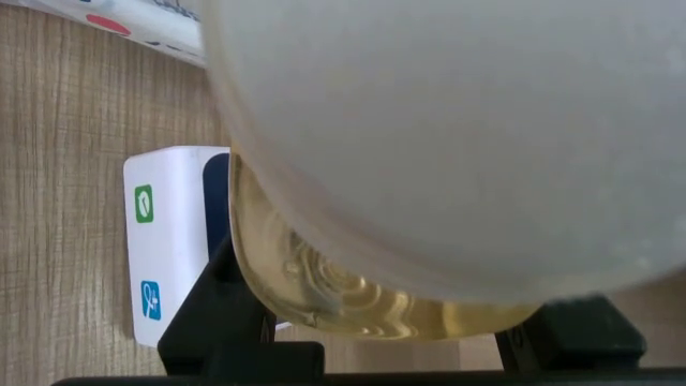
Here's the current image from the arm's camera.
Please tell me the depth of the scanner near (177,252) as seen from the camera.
15.3 centimetres
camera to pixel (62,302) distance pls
15.9 centimetres
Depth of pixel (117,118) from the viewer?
18.3 centimetres
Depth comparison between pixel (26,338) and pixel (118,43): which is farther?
pixel (118,43)
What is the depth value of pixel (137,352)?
18.0 centimetres
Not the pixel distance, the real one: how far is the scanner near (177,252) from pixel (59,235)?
5.9 centimetres
